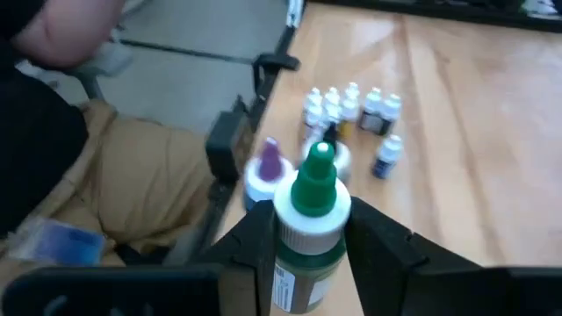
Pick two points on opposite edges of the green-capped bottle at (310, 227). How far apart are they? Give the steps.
True size: about 2.0 cm
Edges: (280, 227), (341, 228)
Size in pixels = sqrt((341 - 280)^2 + (228 - 227)^2) = 61 px
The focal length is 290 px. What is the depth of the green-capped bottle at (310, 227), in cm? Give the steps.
Depth = focal length * true size / size in pixels = 290 * 2.0 / 61 = 9.5 cm
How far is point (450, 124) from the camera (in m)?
0.336
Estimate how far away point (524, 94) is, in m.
0.381
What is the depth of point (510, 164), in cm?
29.9
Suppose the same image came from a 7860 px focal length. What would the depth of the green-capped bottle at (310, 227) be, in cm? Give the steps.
Depth = focal length * true size / size in pixels = 7860 * 2.0 / 61 = 257.7 cm
